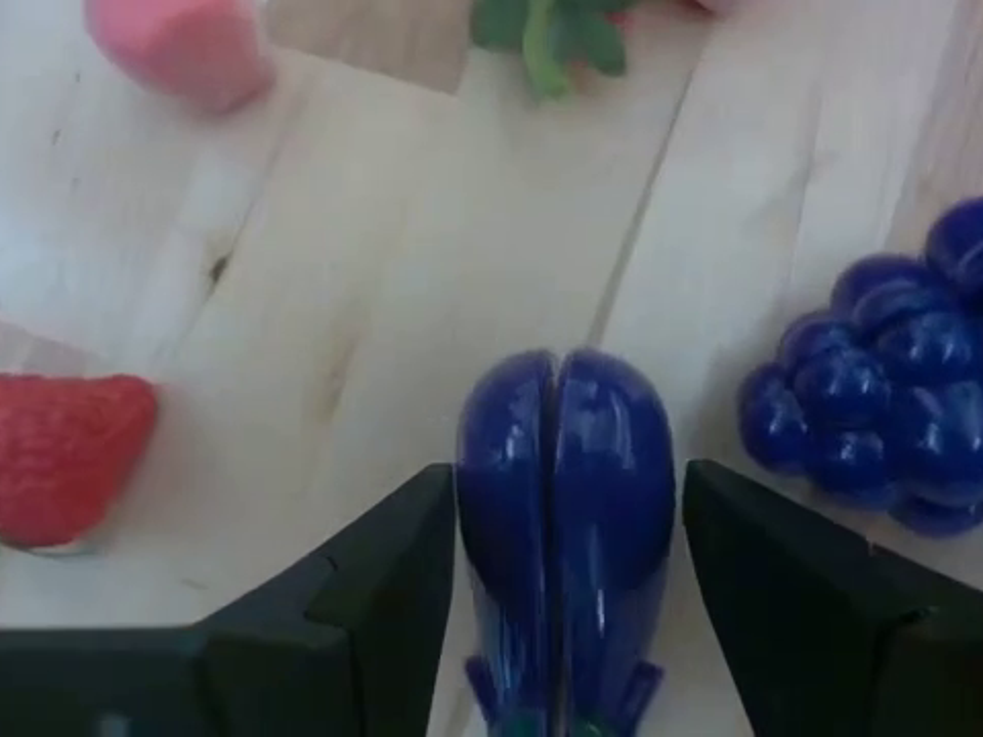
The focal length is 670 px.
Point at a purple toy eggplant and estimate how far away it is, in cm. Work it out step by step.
Position in the image: (564, 510)
Endpoints: (464, 545), (667, 541)
Span in pixels = √((667 − 464)² + (545 − 541)²) = 203 px
Physical span ≈ 3.0 cm
Depth = focal length × physical span ÷ span in pixels = 670 × 3.0 ÷ 203 = 9.9 cm
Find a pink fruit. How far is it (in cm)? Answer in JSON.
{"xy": [179, 48], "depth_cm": 11.8}
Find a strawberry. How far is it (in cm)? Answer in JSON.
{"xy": [27, 455], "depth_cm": 10.7}
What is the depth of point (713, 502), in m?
0.093
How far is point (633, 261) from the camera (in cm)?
12.7
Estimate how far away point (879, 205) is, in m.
0.124
